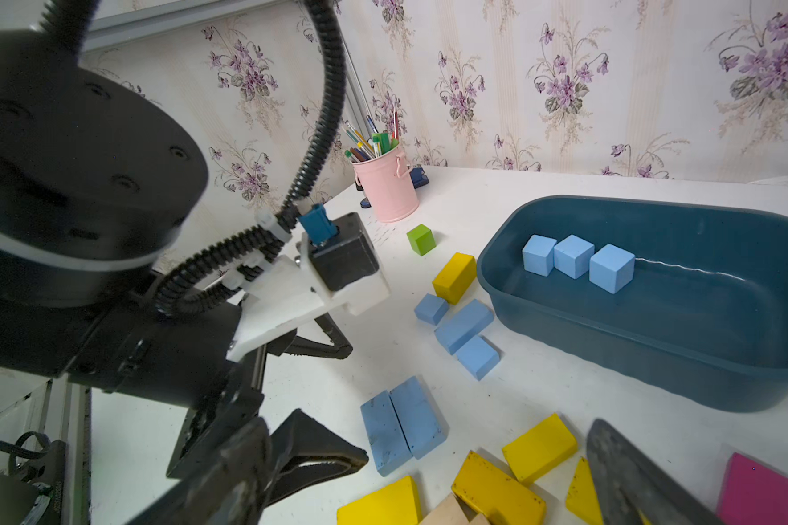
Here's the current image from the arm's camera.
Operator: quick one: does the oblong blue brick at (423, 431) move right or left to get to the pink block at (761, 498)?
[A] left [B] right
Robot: [B]
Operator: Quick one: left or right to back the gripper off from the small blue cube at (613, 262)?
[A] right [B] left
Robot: [B]
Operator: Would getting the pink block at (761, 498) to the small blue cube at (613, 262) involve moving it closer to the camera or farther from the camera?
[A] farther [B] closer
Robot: [A]
